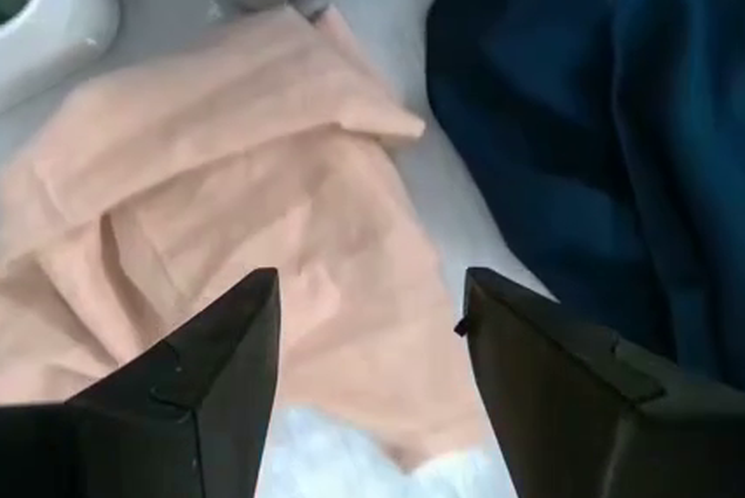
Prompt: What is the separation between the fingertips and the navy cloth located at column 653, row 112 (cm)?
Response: 17.4cm

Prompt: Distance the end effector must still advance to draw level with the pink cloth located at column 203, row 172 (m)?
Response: 0.111m

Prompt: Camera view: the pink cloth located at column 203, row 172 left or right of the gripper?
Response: left

